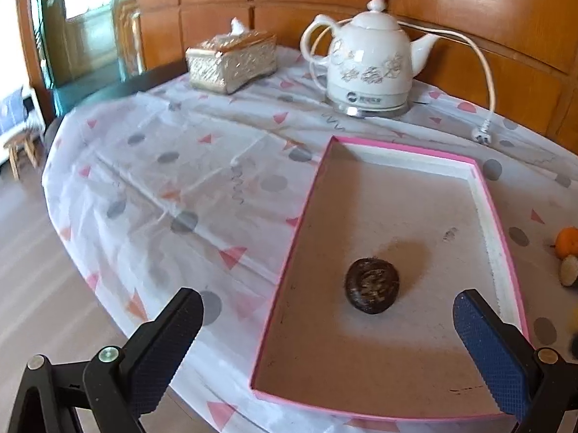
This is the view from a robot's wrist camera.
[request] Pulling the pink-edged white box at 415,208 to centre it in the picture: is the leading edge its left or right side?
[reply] left
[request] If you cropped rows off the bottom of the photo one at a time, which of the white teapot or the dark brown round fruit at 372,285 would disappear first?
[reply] the dark brown round fruit
